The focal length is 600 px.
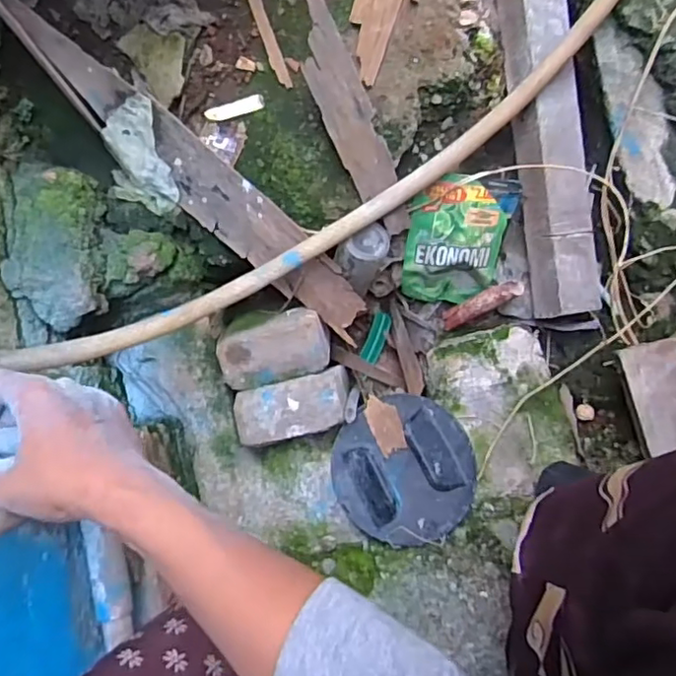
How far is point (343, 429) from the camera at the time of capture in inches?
24.25

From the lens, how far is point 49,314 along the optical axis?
21.27 inches

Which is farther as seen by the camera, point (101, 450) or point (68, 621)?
point (68, 621)

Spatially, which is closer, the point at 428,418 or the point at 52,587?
the point at 52,587

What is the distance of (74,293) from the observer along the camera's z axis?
0.532 m

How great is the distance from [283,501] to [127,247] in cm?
29.6

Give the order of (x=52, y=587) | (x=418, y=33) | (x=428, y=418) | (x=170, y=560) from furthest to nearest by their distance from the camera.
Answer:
1. (x=428, y=418)
2. (x=418, y=33)
3. (x=52, y=587)
4. (x=170, y=560)

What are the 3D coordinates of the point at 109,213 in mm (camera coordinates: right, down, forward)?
(-223, -122, 575)

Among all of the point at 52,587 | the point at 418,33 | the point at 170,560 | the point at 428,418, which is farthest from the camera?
the point at 428,418

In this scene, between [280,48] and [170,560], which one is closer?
[170,560]

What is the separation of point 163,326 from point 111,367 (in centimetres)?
12.9

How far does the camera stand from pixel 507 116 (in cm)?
55.2

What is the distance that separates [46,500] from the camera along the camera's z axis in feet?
1.151

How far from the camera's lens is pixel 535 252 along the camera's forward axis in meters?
0.597

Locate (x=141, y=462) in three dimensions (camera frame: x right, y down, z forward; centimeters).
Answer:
(-12.2, 7.6, 37.7)

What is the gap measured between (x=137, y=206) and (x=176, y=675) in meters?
0.401

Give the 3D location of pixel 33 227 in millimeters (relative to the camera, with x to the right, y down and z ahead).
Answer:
(-274, -100, 531)

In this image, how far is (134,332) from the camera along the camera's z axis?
0.524 m

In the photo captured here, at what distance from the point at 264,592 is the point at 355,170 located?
37.5cm

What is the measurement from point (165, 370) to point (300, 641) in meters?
0.378

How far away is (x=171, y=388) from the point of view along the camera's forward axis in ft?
2.086

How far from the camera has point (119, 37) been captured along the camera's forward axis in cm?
58.0

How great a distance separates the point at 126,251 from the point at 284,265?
0.506 ft
